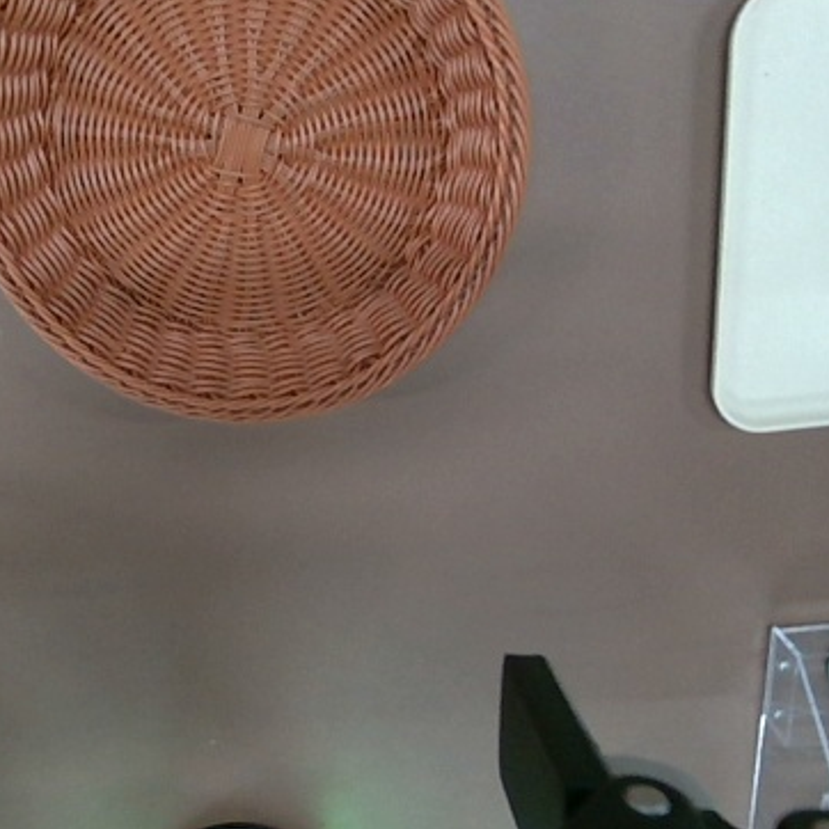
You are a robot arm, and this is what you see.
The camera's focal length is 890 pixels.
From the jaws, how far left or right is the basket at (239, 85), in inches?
Left by 1.0 inches.
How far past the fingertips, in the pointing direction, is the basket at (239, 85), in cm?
34.6 centimeters.
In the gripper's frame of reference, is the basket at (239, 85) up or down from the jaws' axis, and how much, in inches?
Up by 6.2 inches.
